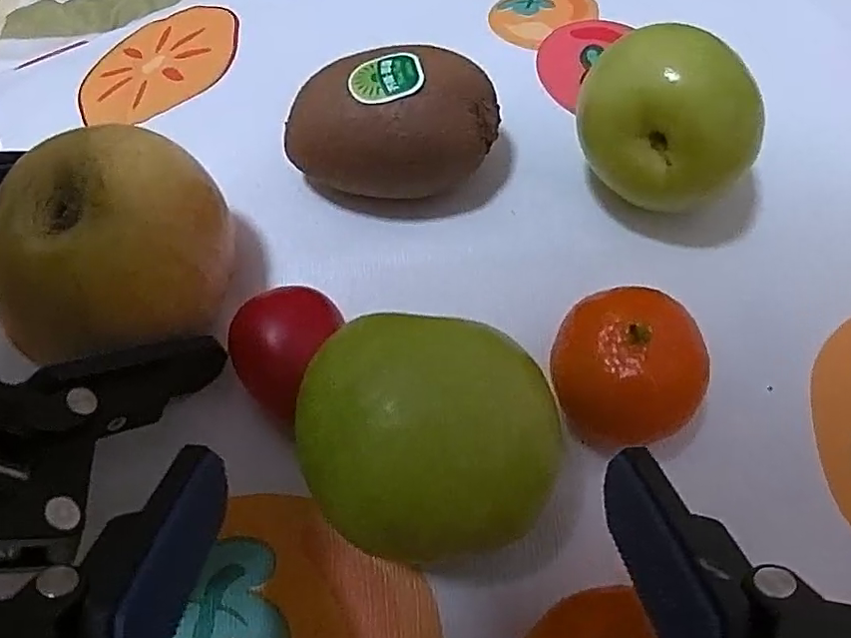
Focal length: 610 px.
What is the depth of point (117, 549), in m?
0.08
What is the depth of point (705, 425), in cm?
13.9
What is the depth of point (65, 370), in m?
0.12
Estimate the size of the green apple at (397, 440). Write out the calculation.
Physical span: about 5.1 cm
Opposite edges: (294, 432), (565, 453)
Span in the image = sqrt((565 - 294)^2 + (453 - 432)^2) = 272 px
